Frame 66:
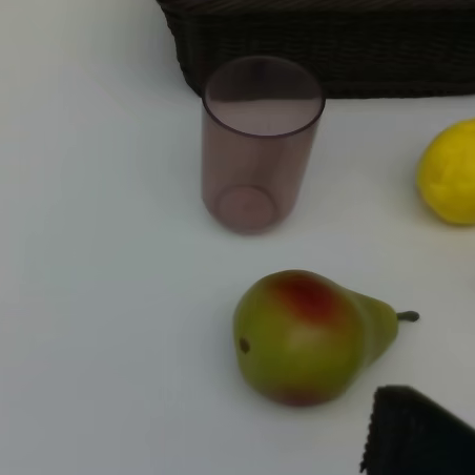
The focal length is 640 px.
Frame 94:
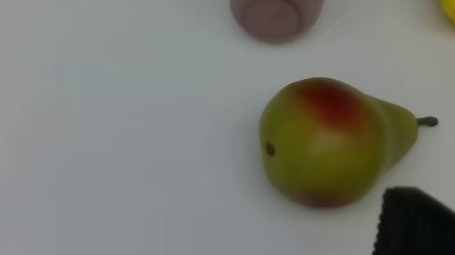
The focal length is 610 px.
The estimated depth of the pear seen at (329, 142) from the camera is 28 cm.
